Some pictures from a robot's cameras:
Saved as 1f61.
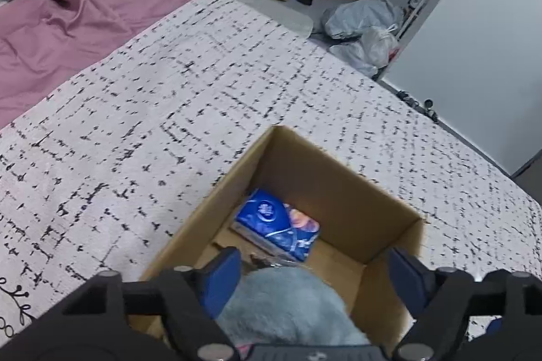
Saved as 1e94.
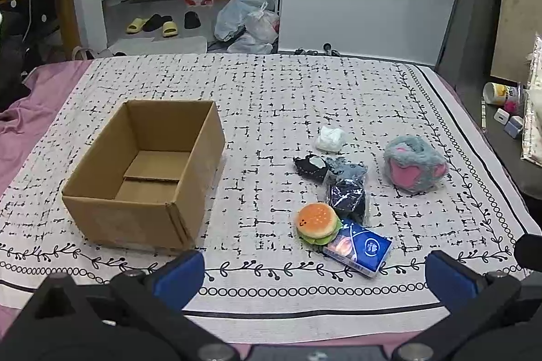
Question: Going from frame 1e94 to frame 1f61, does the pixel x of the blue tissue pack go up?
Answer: No.

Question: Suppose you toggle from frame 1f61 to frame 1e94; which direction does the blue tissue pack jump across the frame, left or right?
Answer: Right.

